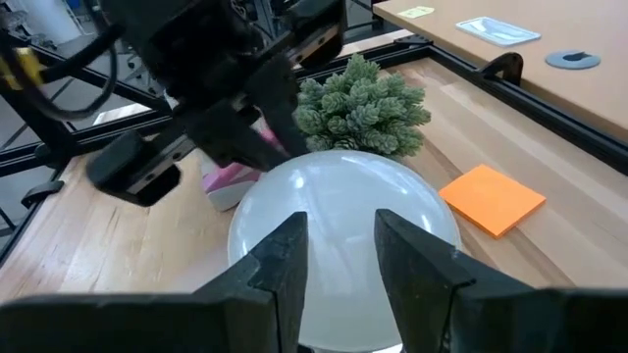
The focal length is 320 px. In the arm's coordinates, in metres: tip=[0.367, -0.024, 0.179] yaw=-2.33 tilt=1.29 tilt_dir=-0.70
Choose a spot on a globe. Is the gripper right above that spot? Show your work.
Globe: pixel (339, 211)
Going straight down, the gripper lands at: (354, 274)
Gap right in the image ≈ -0.003 m
Gap up in the image ≈ 0.026 m
Image right, in the arm's axes = (cos(yaw), sin(yaw)) = (cos(-2.33), sin(-2.33)) = (-0.688, -0.725)
Image up, in the arm's axes = (-sin(yaw), cos(yaw)) = (0.725, -0.688)
Move = gap right * image right + gap up * image up = -0.003 * (-0.688, -0.725) + 0.026 * (0.725, -0.688) = (0.021, -0.016) m
Target = tip + move = (0.367, -0.024) + (0.021, -0.016) = (0.388, -0.040) m
Distance to move = sqrt(0.021^2 + (-0.016)^2) = 0.026 m
Lined up (within 0.02 m)? 0.026 >= 0.02, so no
